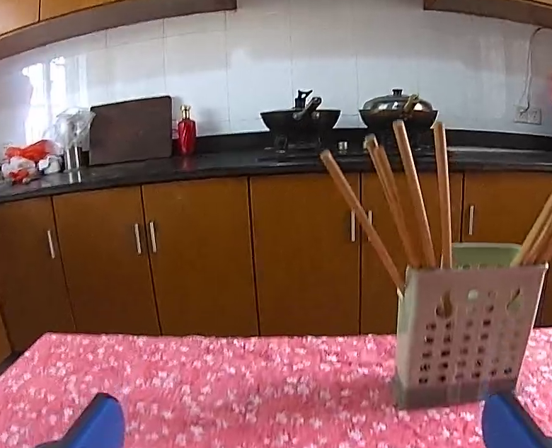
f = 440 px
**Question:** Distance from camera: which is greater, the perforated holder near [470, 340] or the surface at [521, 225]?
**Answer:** Looks like the surface at [521, 225].

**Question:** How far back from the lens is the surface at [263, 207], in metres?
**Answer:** Its depth is about 1.538 m.

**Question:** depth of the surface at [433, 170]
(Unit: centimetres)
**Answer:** Roughly 149.0 cm.

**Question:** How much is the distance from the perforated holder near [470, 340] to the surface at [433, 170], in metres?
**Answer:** Around 1.226 m, point to point.

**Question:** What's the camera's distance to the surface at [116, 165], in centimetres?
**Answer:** Roughly 193.2 cm from the viewpoint.

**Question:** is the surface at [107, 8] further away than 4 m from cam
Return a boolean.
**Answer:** false

